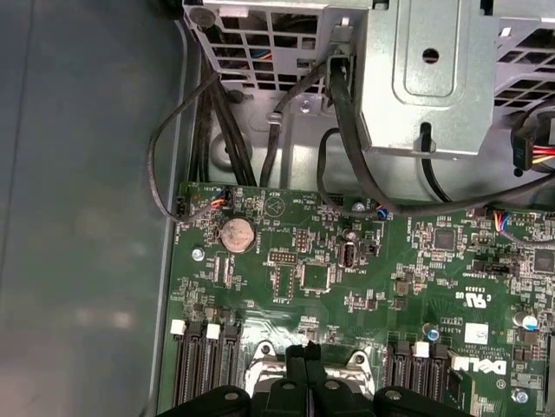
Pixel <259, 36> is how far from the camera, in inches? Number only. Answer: 6.2
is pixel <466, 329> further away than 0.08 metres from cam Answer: yes
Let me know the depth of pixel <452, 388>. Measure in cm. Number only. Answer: 18.6
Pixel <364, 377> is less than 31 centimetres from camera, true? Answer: yes
